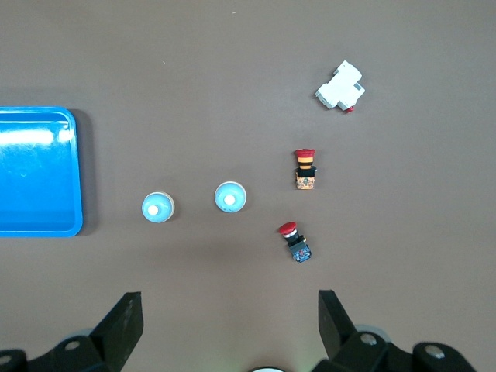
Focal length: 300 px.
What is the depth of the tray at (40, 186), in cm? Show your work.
Actual span ≈ 26.2 cm
Edge pixels: (41, 107), (41, 236)
Apparent span = 236 − 107 = 129 px
Depth = focal length × actual span / apparent span = 300 × 26.2 / 129 = 60.9 cm
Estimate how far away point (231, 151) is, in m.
0.61
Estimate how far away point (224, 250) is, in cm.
63.6
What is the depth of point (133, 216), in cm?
63.5
